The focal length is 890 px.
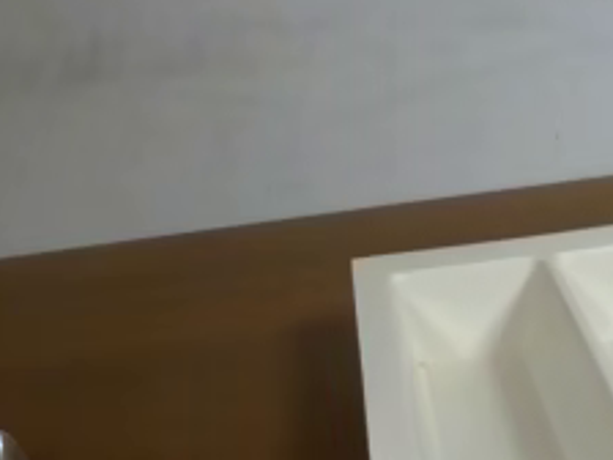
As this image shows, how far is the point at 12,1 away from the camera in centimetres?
58.6

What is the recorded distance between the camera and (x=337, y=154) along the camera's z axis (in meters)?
0.622

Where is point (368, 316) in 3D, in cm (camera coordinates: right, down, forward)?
(2.8, 4.0, 40.4)

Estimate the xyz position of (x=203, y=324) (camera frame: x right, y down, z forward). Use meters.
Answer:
(-0.060, 0.056, 0.519)

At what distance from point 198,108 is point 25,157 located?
0.413 ft

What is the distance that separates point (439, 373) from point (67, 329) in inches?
9.30

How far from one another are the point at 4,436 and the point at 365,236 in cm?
26.7

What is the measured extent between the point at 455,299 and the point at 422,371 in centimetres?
3.8

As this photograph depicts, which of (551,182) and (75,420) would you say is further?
(551,182)

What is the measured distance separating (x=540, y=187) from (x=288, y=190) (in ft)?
0.577

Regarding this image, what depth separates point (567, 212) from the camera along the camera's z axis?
58.1cm

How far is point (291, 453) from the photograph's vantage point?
0.396 m

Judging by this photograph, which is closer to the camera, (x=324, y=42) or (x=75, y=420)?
(x=75, y=420)

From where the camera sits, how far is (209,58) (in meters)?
0.598

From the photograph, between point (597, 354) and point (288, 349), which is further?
point (288, 349)

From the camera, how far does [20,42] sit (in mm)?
595

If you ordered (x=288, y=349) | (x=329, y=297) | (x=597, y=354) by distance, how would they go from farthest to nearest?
(x=329, y=297) > (x=288, y=349) > (x=597, y=354)

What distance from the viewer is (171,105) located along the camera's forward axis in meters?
0.609

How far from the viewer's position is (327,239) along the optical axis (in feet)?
1.960

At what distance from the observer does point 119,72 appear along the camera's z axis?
602mm

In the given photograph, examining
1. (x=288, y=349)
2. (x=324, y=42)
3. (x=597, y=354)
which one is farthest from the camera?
(x=324, y=42)

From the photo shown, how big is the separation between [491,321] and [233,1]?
278 millimetres

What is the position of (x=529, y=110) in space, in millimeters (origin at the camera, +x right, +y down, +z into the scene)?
(151, -79, 608)
